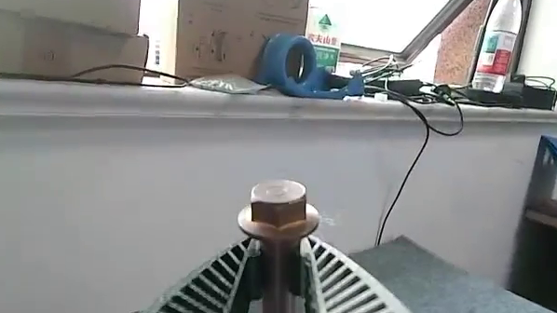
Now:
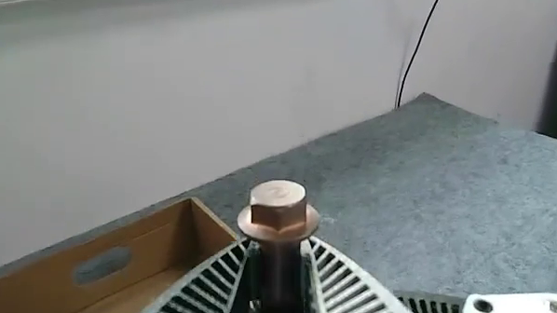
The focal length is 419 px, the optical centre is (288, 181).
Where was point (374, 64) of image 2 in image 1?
[359, 204]
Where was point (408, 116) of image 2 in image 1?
[386, 256]
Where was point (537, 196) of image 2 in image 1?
out of view
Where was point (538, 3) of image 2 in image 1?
[505, 170]
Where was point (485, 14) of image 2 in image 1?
[458, 174]
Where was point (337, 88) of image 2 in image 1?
[323, 220]
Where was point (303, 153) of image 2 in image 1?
hidden
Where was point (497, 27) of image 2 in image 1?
[469, 186]
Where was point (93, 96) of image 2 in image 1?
[102, 199]
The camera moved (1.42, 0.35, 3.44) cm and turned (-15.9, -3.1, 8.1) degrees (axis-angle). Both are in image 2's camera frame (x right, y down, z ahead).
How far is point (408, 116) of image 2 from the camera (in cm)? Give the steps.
Match in image 1: (386, 256)
Lens distortion: small
Corrected for the turn = (386, 256) rotated by (15.9, 3.1, -8.1) degrees = (411, 123)
Disparity in y = 123 - 116 = 7 px, too small to triangulate
Estimated depth ~ 67.0 cm
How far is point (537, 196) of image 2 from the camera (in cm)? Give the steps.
Match in image 1: out of view, so can't triangulate
Estimated depth ~ 45.9 cm
